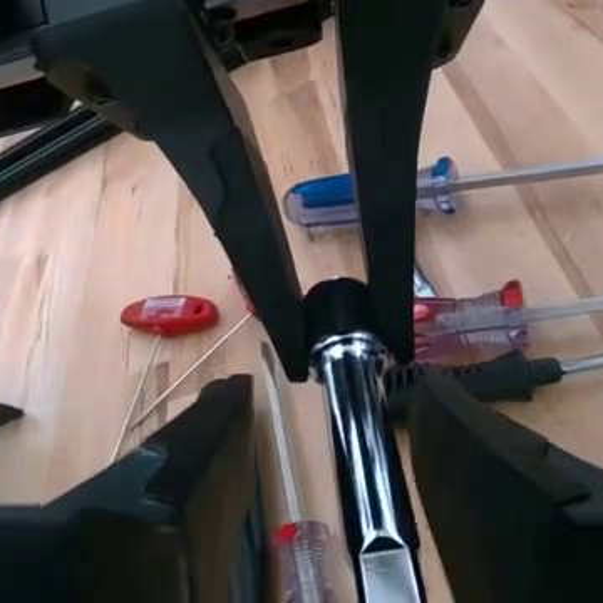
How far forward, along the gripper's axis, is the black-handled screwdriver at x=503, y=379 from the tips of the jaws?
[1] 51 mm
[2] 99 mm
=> [2] 99 mm
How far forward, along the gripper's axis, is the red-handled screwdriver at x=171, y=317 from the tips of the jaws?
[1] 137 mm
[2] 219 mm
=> [2] 219 mm
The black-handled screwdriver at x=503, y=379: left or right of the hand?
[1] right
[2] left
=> [1] right
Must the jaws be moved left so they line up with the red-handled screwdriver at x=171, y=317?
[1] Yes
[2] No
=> [1] Yes
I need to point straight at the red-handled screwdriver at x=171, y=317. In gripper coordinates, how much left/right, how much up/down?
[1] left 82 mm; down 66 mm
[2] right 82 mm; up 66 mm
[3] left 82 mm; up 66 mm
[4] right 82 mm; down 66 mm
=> [1] left 82 mm; down 66 mm
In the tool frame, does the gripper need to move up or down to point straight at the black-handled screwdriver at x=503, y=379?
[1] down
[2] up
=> [1] down
